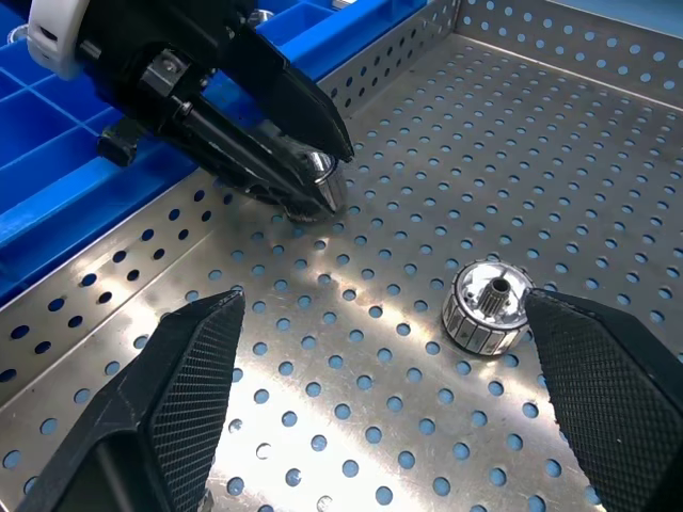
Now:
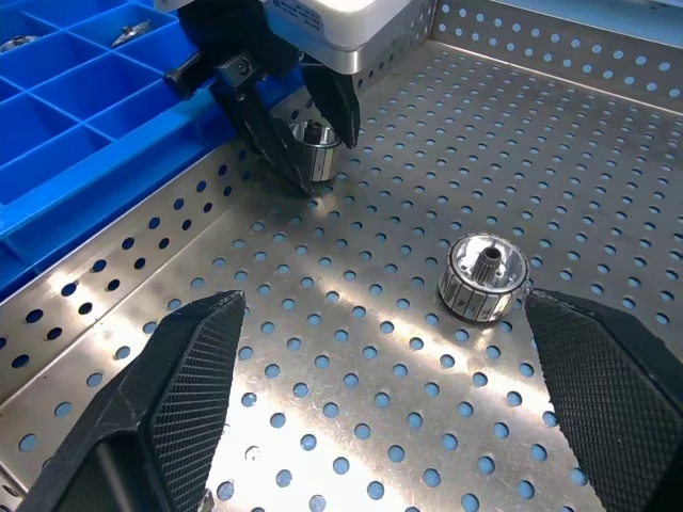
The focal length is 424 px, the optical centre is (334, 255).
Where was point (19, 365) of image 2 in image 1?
[6, 379]
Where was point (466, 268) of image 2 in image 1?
[473, 295]
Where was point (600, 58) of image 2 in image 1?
[638, 59]
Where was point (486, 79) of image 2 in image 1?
[511, 79]
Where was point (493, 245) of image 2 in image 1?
[502, 275]
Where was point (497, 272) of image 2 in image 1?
[506, 303]
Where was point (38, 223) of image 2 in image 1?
[24, 238]
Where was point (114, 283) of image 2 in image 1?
[106, 295]
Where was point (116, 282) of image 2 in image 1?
[108, 294]
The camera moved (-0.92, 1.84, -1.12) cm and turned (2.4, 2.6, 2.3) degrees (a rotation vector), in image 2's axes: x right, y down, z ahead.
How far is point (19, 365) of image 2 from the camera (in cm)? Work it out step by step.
Match in image 1: (6, 379)
Lens distortion: small
Without the rotation = (6, 379) rotated by (-2.4, -2.6, -2.3) degrees = (-25, 418)
Parallax in y = 418 - 365 = 53 px
Pixels from centre = 418 - 255 = 163 px
Depth = (focal length * move down - pixels from centre * move ahead) / parallax = (424 * 1.84 - 163 * (-1.12)) / 53 = (780.16 - (-182.56)) / 53 = 962.72 / 53 = 18.2 cm
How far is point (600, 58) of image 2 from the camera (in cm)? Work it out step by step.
Match in image 1: (638, 59)
Lens distortion: small
Without the rotation = (638, 59) rotated by (-2.4, -2.6, -2.3) degrees = (597, 75)
Parallax in y = 75 - 58 = 17 px
Pixels from centre = 75 - 255 = -180 px
Depth = (focal length * move down - pixels from centre * move ahead) / parallax = (424 * 1.84 - (-180) * (-1.12)) / 17 = (780.16 - 201.6) / 17 = 578.56 / 17 = 34.0 cm
